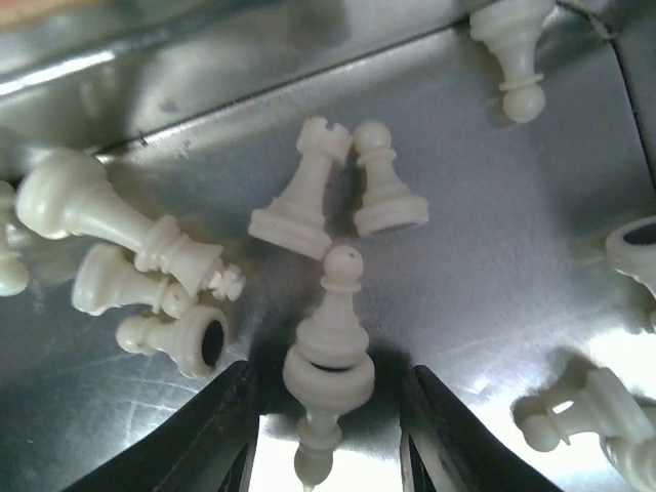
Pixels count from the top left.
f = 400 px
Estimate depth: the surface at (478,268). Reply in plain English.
Roughly 3.7 in.
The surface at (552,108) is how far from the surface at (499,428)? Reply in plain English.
Roughly 3.0 in in a straight line.
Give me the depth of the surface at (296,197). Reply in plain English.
The surface at (296,197) sits about 3.2 in away.
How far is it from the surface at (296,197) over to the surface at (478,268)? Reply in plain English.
They're about 1.8 in apart.
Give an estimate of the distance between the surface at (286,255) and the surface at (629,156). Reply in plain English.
Somewhere around 3.2 in.
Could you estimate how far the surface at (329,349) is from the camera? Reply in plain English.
Roughly 3.2 in from the viewpoint.
